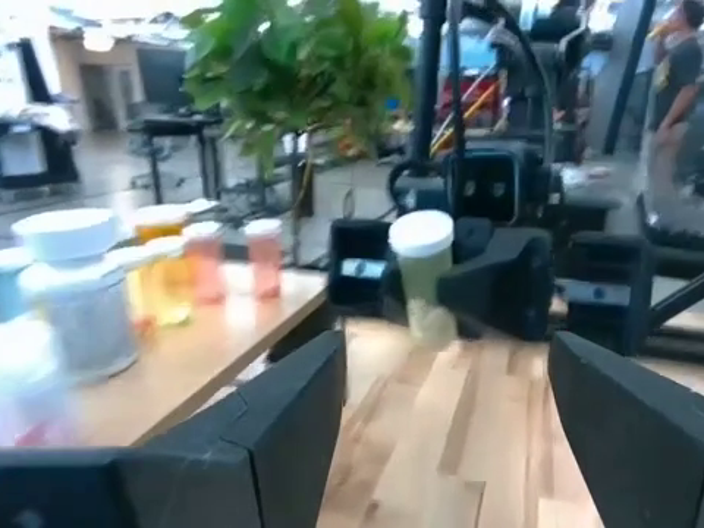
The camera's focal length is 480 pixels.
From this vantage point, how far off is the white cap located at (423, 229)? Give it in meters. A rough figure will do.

0.20

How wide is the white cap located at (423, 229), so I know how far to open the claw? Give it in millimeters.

27

